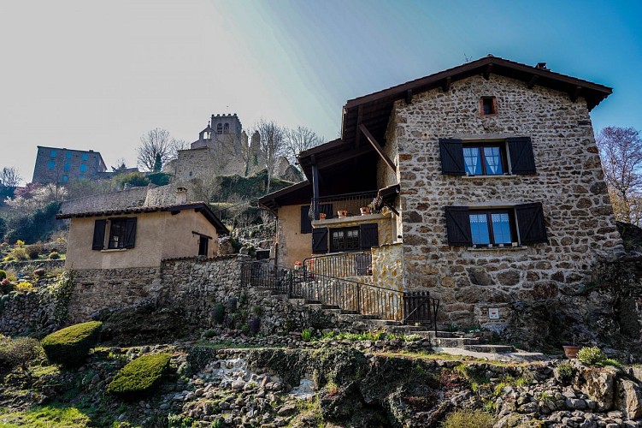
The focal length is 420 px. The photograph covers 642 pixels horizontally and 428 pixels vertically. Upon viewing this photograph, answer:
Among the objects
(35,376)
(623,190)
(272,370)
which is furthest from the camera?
(623,190)

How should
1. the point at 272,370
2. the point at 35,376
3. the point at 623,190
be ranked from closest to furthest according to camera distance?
the point at 272,370, the point at 35,376, the point at 623,190

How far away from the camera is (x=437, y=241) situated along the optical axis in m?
13.4

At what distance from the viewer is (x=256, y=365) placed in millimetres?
10859

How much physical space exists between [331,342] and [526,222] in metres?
7.48

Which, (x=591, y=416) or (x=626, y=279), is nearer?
(x=591, y=416)

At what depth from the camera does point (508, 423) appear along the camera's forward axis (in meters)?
7.17

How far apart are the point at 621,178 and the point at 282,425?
79.7 feet

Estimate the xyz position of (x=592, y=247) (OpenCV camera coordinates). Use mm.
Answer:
(8715, 1082, 13344)

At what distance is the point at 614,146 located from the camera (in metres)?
24.6

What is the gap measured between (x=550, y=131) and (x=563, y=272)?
4.94 meters

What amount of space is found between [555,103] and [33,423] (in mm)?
18519

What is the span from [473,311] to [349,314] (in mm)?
3907

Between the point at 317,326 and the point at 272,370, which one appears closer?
the point at 272,370

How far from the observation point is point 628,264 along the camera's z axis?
40.8 feet

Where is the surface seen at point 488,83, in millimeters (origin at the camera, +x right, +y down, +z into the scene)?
(6035, -4696, 14992)

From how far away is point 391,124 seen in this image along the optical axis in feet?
52.3

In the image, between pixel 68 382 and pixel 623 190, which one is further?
pixel 623 190

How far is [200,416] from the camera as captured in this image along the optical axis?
9.62 m

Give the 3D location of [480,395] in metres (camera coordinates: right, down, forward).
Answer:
(3.08, 3.48, 8.02)

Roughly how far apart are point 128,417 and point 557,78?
16.6m

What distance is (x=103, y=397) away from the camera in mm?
11141

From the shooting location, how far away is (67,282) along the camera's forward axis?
1753 cm
